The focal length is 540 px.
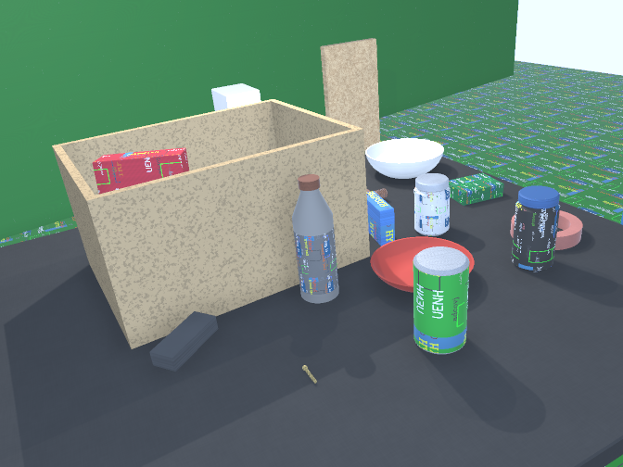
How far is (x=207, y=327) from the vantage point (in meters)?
0.746

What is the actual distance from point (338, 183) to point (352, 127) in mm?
89

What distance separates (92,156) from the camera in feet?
2.991

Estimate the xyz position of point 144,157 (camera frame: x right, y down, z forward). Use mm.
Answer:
(-246, -113, 809)

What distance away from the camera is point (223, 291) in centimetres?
79.0

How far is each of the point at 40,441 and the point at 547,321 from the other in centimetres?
63.1

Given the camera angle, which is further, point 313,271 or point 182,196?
point 313,271

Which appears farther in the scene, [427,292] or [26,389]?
[26,389]

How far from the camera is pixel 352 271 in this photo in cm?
87.4

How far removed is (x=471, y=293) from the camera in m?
0.788

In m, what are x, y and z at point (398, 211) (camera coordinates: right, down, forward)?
(0.170, -0.043, 1.063)

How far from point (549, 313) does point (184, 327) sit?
1.620 ft

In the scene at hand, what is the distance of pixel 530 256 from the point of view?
808 millimetres

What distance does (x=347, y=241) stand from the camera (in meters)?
0.877

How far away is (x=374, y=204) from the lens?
3.080 feet

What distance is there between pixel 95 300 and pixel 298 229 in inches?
14.10

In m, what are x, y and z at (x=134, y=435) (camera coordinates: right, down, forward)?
(-0.194, 0.222, 0.606)

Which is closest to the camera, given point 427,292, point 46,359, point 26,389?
point 427,292

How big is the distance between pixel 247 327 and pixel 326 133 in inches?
13.46

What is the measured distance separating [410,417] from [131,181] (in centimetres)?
51.6

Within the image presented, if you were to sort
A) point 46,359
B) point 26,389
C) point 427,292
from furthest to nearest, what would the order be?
point 46,359, point 26,389, point 427,292

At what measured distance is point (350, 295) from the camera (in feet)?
2.672
